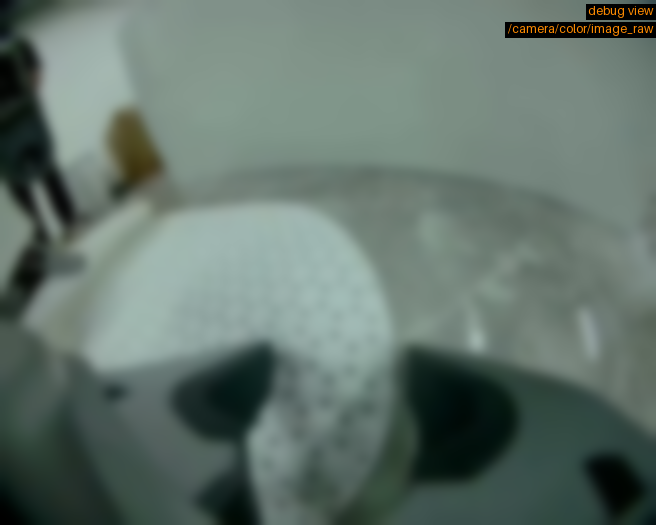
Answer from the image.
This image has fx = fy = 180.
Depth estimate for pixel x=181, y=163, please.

416 millimeters.

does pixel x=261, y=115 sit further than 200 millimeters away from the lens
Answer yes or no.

Yes.

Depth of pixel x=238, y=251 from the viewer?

182 millimeters.

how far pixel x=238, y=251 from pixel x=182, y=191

401 millimeters.

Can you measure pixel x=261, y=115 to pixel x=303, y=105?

88 millimeters.

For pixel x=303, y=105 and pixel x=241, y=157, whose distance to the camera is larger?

Pixel x=241, y=157.

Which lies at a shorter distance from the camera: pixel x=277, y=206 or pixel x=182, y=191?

Pixel x=277, y=206.

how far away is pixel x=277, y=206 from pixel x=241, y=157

232 millimeters.

